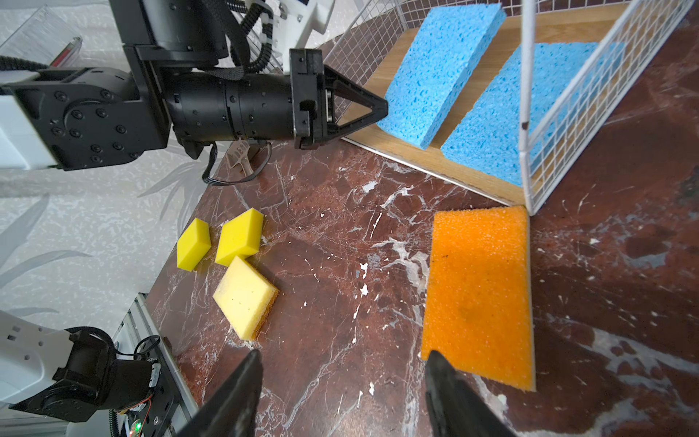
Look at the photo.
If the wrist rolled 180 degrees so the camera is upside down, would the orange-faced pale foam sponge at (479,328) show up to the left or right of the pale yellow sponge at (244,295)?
Left.
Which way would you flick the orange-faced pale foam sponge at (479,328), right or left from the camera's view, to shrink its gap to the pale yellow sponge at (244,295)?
Left.
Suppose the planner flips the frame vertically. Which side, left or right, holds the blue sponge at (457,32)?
Right.
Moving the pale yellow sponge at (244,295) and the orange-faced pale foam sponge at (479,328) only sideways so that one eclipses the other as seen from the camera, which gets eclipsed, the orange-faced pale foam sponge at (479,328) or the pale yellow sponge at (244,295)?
The pale yellow sponge.
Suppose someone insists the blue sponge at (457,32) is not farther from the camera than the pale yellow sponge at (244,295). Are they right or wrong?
Right.
